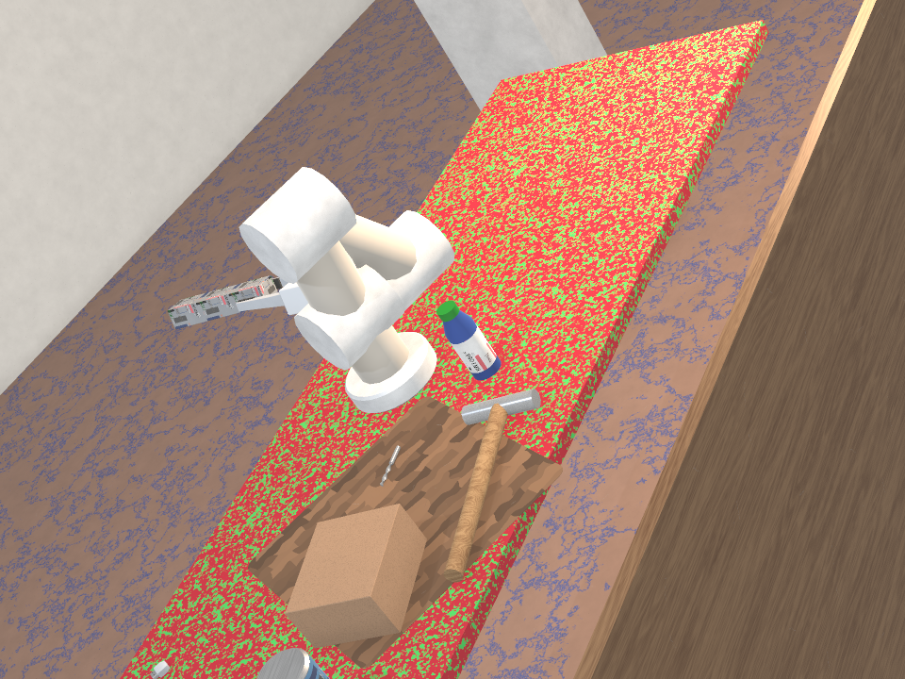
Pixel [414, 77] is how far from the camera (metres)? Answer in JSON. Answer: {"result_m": 5.28}
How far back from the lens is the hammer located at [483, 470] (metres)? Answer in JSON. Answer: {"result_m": 2.00}
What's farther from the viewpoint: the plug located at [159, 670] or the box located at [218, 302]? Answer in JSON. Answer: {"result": "box"}
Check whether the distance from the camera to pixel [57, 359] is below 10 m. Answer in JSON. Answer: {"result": true}
